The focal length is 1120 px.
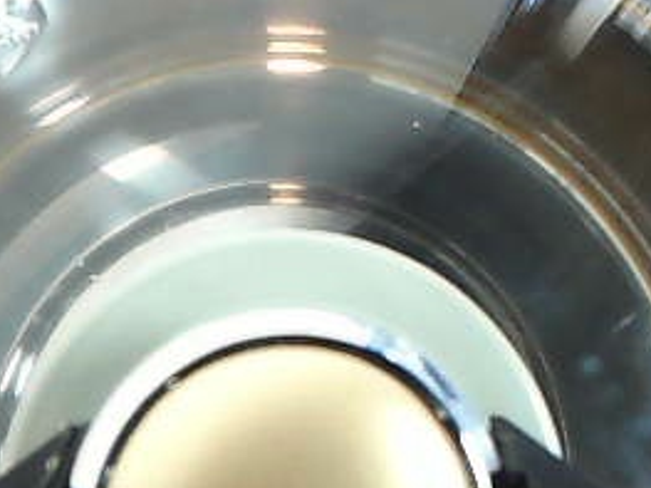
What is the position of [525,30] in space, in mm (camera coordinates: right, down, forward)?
(33, -35, 186)

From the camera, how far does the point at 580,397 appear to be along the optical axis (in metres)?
0.196

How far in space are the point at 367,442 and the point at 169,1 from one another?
0.325ft

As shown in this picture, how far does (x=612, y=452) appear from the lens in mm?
194

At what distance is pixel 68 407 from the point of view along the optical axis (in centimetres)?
13.9

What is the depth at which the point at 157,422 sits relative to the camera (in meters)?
0.104

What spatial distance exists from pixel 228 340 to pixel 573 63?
0.103m

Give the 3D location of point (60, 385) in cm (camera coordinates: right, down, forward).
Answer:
(-3.4, 1.8, 14.2)

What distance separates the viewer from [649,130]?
18.8cm

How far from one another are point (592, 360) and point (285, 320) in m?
0.102

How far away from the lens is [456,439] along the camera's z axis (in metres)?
0.105

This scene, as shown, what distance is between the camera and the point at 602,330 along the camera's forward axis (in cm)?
19.6

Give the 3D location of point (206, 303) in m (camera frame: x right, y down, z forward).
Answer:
(-0.014, 0.007, 0.136)

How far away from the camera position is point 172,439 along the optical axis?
104 millimetres

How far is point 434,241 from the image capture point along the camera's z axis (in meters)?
0.198

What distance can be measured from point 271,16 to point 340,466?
100mm

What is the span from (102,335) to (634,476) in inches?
3.95
